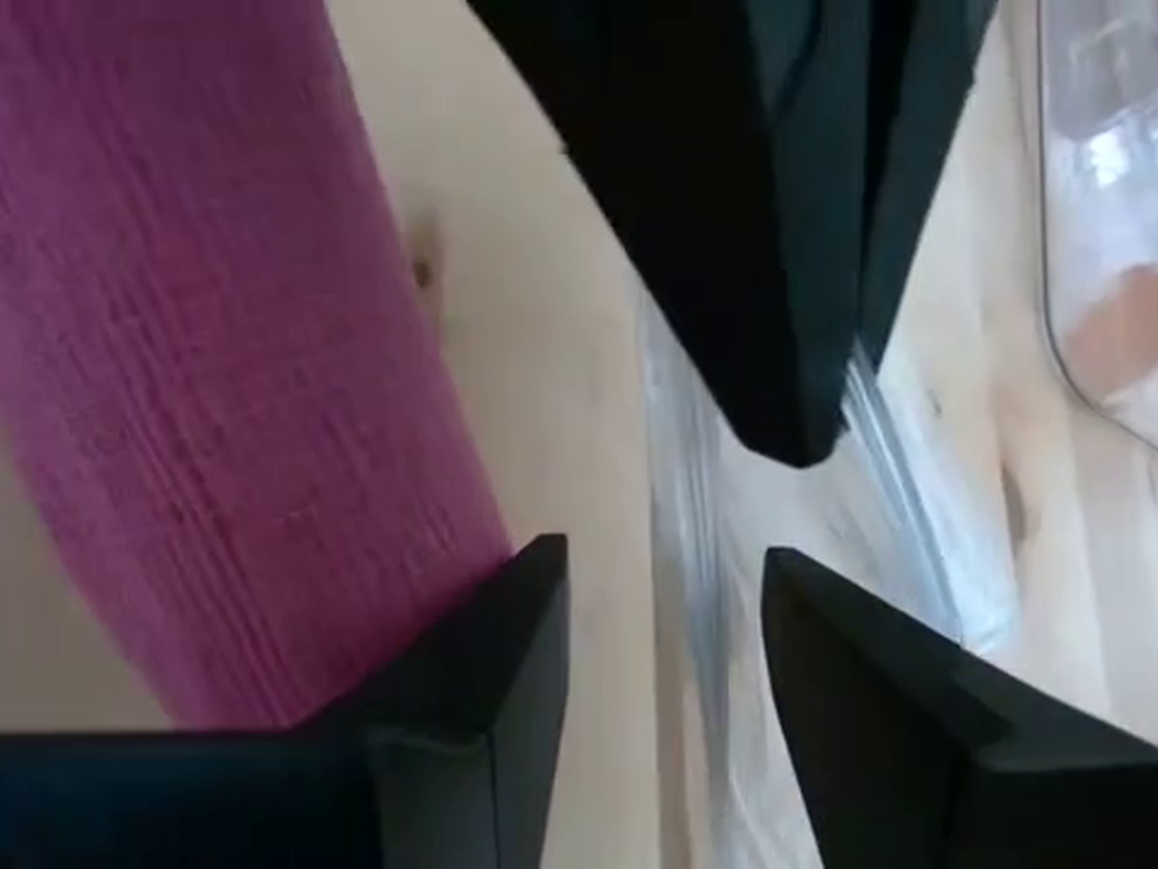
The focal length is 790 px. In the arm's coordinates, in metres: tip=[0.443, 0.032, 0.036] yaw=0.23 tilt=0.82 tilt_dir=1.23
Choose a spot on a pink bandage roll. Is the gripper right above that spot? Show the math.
Pink bandage roll: at (107, 148)
Going straight down, the gripper lands at: (541, 595)
Offset right in the image ≈ -0.074 m
Offset up in the image ≈ 0.035 m
Image right, in the arm's axes = (cos(yaw), sin(yaw)) = (cos(0.23), sin(0.23)) = (0.974, 0.228)
Image up, in the arm's axes = (-sin(yaw), cos(yaw)) = (-0.228, 0.974)
Move = offset right × image right + offset up × image up = -0.074 × (0.974, 0.228) + 0.035 × (-0.228, 0.974) = (-0.080, 0.017) m
Target = tip + move = (0.443, 0.032) + (-0.080, 0.017) = (0.363, 0.049) m
Length of the move = √((-0.080)² + 0.017²) = 0.082 m
Lined up (within 0.02 m)? 0.082 ≥ 0.02, so no
